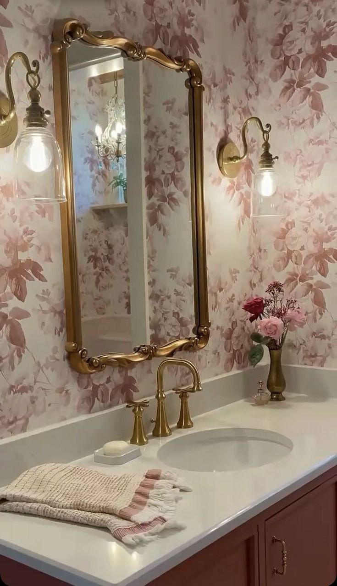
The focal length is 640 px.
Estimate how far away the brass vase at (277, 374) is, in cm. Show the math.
Edges: (276, 349), (276, 401)
Actual size ≈ 18.4 cm
Size in the image = 401 − 349 = 52 px
Distance = focal length × actual size / size in the image = 640 × 18.4 / 52 = 226.5 cm
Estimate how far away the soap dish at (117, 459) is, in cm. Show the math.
Edges: (93, 458), (141, 453)
Actual size ≈ 12.0 cm
Size in the image = √((141 − 93)² + (458 − 453)²) = 48 px
Distance = focal length × actual size / size in the image = 640 × 12.0 / 48 = 160.0 cm
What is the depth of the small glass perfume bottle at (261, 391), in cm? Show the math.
Edges: (262, 380), (255, 405)
Actual size ≈ 8.7 cm
Size in the image = √((262 − 255)² + (405 − 380)²) = 26 px
Distance = focal length × actual size / size in the image = 640 × 8.7 / 26 = 214.2 cm
